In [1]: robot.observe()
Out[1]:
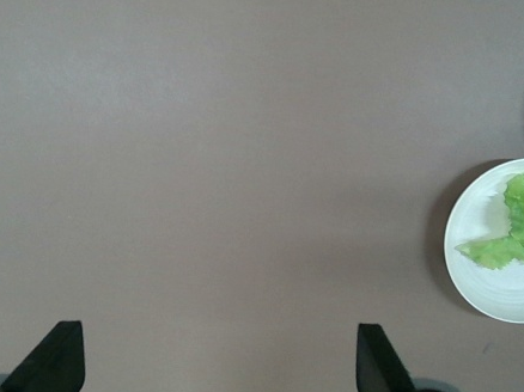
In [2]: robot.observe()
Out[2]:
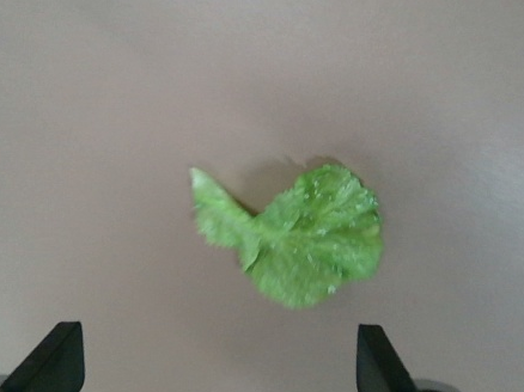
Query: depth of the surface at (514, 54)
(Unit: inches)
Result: 13.2 in
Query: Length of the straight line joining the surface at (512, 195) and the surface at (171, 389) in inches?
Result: 14.0 in
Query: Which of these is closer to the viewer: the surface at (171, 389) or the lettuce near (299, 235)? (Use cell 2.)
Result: the lettuce near (299, 235)
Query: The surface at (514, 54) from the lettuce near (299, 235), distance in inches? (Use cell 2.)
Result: 8.2 in
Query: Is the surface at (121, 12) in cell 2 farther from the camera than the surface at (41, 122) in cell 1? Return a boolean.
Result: false
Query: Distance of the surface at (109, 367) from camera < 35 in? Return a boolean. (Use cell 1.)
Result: true
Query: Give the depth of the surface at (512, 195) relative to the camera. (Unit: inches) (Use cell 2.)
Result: 14.7 in
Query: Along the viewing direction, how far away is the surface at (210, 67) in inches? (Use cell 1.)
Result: 24.1 in
